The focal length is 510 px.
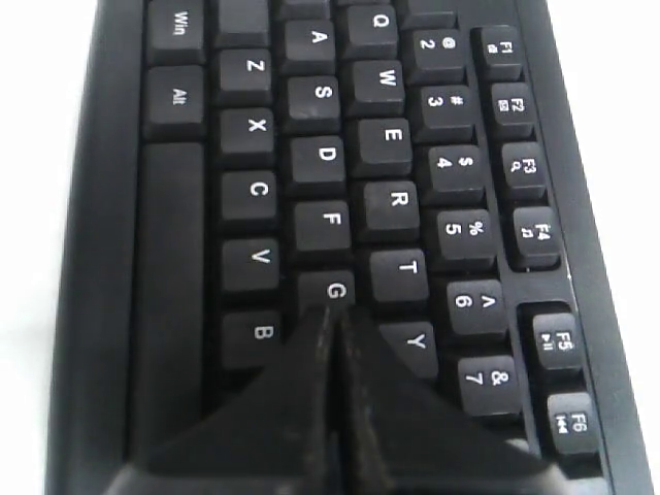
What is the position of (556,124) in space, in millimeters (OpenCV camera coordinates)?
(66, -30, 148)

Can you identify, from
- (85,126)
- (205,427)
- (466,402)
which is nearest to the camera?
(205,427)

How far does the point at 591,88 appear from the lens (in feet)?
0.586

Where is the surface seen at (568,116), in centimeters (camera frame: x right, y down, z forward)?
(7.0, -3.2, 15.0)

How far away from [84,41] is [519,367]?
163mm

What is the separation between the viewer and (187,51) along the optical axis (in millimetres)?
147

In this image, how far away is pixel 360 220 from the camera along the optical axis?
135 mm

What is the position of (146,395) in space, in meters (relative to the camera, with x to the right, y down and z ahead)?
(-0.043, 0.040, 0.121)

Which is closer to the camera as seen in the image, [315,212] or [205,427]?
[205,427]

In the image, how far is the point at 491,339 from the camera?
128 millimetres

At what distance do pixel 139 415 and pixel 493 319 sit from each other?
0.089 metres

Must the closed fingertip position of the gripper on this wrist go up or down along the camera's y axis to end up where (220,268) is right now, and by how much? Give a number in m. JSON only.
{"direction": "up", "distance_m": 0.023}

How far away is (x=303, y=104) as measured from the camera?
14.3 cm

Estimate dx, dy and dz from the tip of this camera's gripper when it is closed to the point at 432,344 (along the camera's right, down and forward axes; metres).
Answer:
(0.024, -0.004, 0.006)

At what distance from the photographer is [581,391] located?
126mm

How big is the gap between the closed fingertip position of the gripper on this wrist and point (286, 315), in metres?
0.018

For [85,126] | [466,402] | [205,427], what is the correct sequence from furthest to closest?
1. [85,126]
2. [466,402]
3. [205,427]

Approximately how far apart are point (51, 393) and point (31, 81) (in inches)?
3.78

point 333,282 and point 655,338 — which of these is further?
point 655,338

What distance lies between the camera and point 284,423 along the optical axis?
68mm

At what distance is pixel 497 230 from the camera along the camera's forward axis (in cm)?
13.8

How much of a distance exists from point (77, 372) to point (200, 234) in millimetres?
44

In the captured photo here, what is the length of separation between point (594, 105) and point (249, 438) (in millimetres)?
167

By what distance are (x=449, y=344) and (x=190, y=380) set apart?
0.209 feet

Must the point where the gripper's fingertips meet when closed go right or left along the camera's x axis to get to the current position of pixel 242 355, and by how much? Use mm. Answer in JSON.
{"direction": "left", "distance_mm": 22}

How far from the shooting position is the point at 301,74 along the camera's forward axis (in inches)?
5.84
